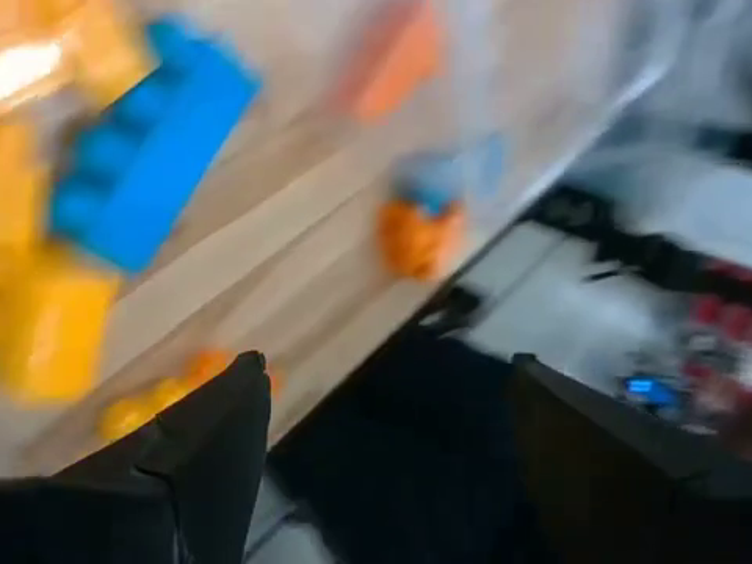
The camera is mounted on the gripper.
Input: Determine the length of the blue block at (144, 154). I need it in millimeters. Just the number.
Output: 125
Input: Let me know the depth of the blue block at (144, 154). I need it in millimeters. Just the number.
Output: 255
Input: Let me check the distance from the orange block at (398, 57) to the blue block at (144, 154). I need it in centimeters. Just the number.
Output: 19.2
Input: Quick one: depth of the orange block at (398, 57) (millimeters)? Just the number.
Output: 350
